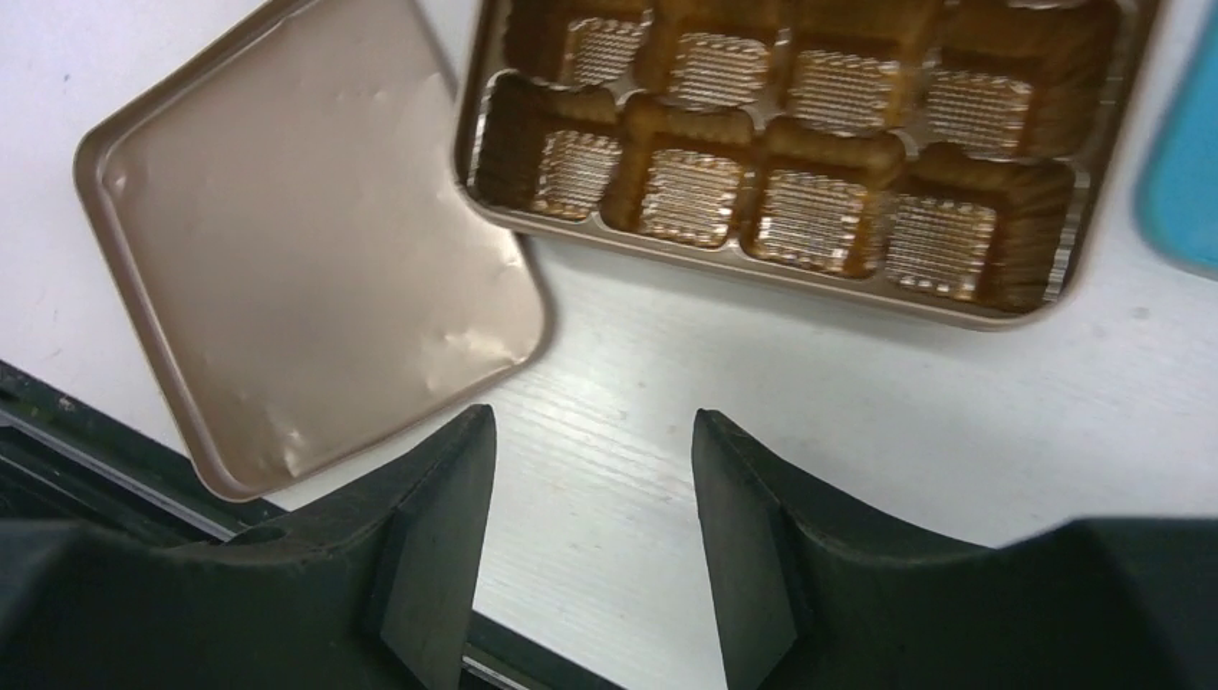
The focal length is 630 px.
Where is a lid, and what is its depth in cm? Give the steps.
Position in the image: (336, 302)
Opposite edges: (222, 37), (392, 435)
Size in the image = √((392 - 222)² + (435 - 37)²) = 433 px
Real size ≈ 19.0 cm
Depth = focal length × real size / size in the image = 630 × 19.0 / 433 = 27.6 cm
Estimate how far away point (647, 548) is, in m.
0.246
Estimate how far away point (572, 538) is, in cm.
25.3
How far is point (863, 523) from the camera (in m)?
0.079
